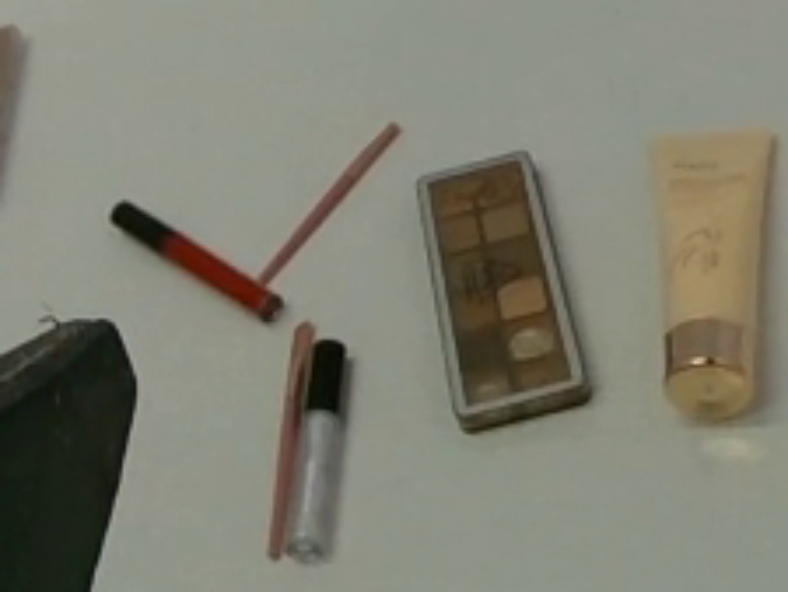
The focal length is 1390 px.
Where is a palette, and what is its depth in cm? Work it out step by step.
Location: (492, 257)
Edges: (437, 306), (560, 275)
Size in the image = √((560 − 437)² + (306 − 275)²) = 127 px
Real size ≈ 5.1 cm
Distance from the camera = focal length × real size / size in the image = 1390 × 5.1 / 127 = 55.8 cm
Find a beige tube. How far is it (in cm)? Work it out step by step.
Location: (709, 180)
Edges: (663, 274), (758, 274)
Size in the image = 758 − 663 = 95 px
Real size ≈ 3.5 cm
Distance from the camera = focal length × real size / size in the image = 1390 × 3.5 / 95 = 51.2 cm
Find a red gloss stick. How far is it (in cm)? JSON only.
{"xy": [134, 222], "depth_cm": 61.5}
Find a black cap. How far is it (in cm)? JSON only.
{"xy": [327, 362], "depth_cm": 54.3}
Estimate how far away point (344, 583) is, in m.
0.487
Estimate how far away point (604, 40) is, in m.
0.656
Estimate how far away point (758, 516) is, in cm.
47.6
